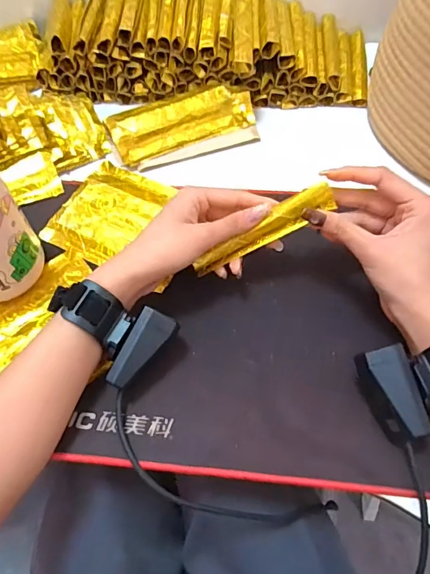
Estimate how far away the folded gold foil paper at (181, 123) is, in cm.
49.5
